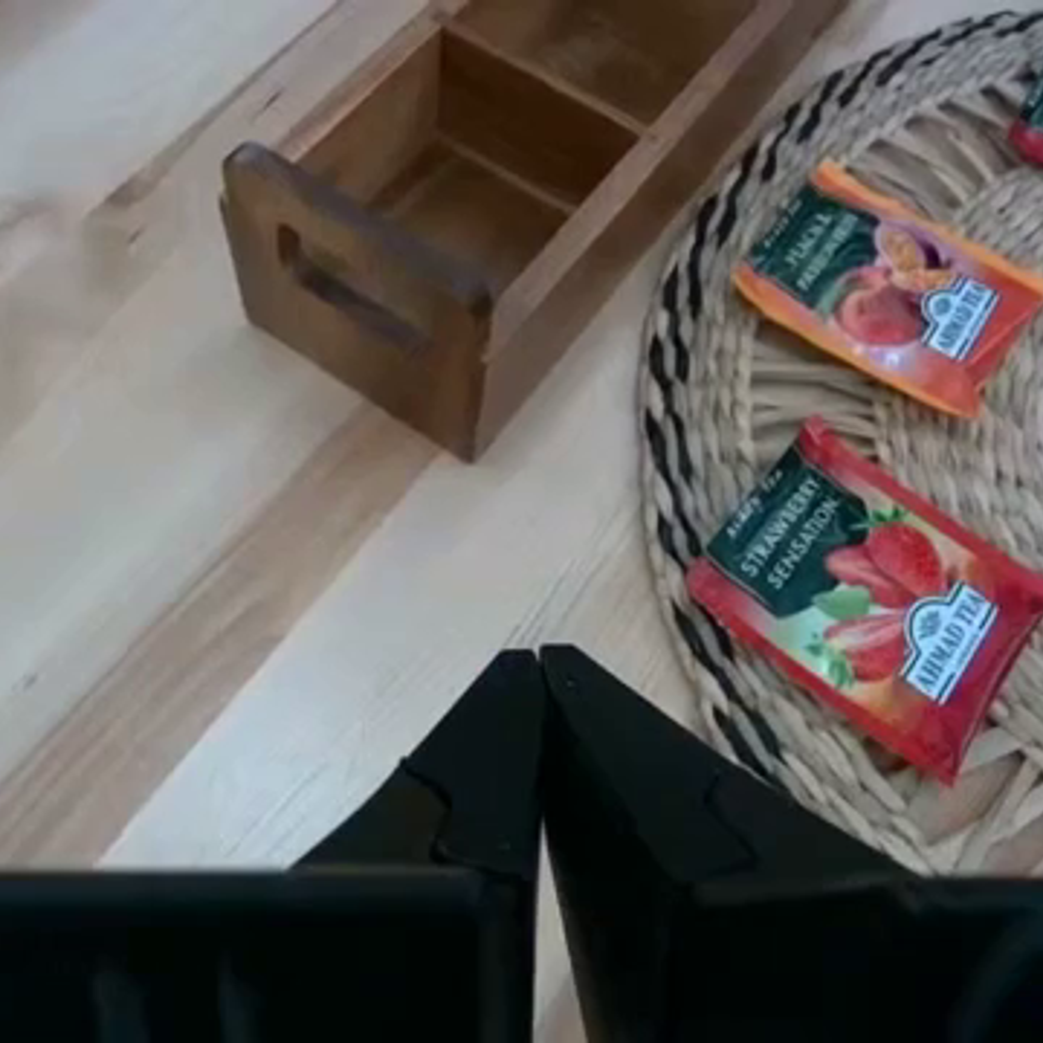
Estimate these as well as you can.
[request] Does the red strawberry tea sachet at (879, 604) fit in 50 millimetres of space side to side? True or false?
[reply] false
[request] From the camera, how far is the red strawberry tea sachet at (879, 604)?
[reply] 232 millimetres
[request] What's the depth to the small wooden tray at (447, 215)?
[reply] 277 millimetres
